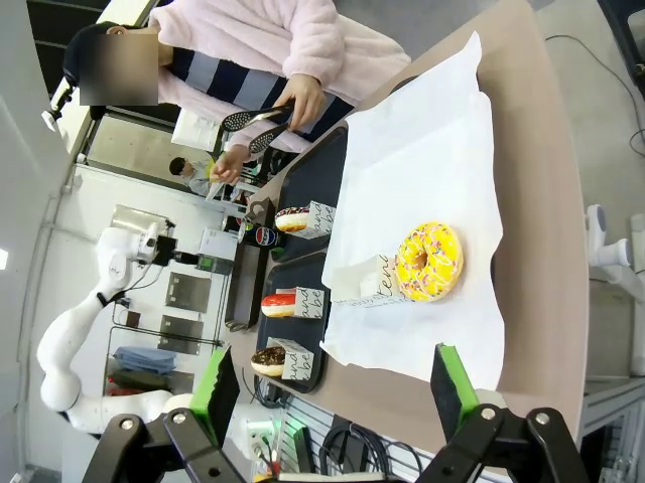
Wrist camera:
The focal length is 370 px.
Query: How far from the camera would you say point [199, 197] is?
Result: 519.4cm from the camera.
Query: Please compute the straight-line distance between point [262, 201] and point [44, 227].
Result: Roughly 459.8cm in a straight line.
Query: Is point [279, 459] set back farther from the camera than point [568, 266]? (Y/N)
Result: Y
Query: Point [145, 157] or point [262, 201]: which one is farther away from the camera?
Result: Point [145, 157] is deeper.
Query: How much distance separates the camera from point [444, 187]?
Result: Its depth is about 41.5cm.
